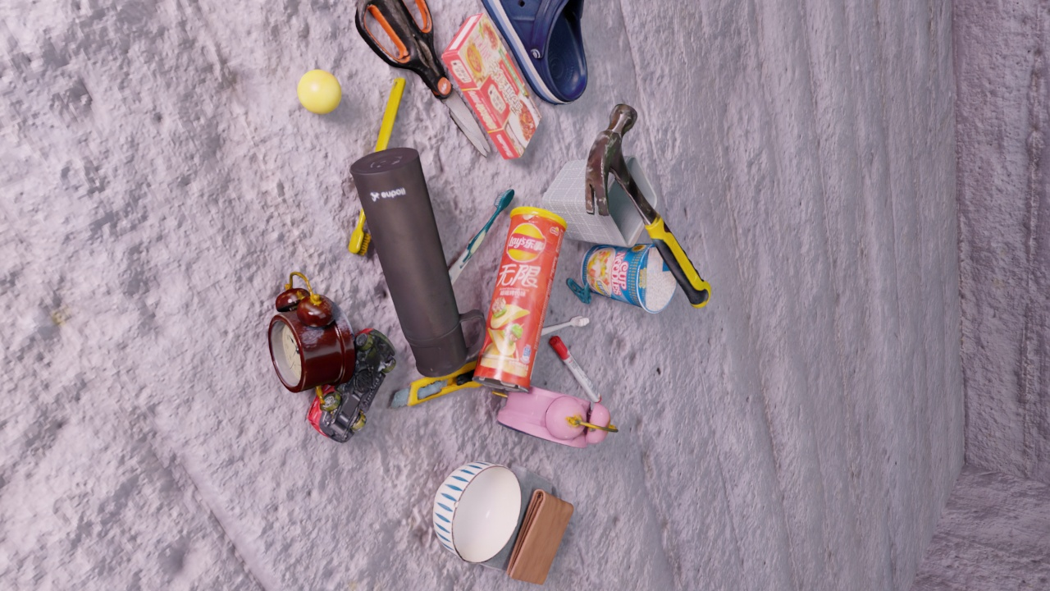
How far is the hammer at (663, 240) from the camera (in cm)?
95.2
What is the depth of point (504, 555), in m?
0.964
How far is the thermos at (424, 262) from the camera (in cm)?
78.6
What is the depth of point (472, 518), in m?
0.863
